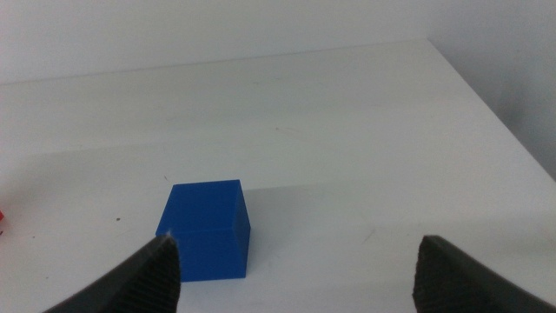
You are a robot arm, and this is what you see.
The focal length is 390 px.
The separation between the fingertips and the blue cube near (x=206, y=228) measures 14.1 cm.
